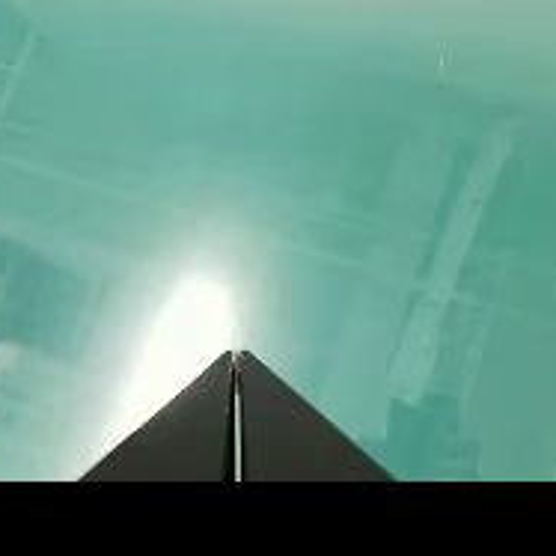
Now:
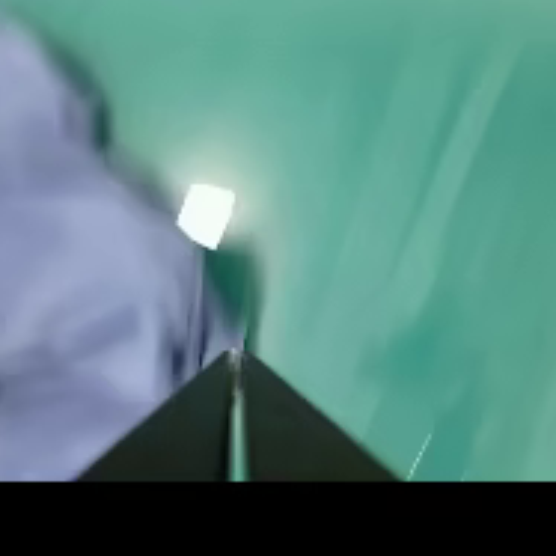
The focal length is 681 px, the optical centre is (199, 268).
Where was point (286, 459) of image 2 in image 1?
on the gripper
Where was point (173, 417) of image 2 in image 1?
on the gripper
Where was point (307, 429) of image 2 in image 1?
on the gripper
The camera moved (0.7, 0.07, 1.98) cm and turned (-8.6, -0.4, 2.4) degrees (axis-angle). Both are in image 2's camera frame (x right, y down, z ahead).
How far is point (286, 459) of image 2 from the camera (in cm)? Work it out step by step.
Same point in image 1: it moves with the camera, so can't triangulate
Depth by eye ≈ 11.4 cm
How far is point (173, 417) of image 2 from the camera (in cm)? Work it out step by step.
Same point in image 1: it moves with the camera, so can't triangulate
Depth by eye ≈ 12.7 cm
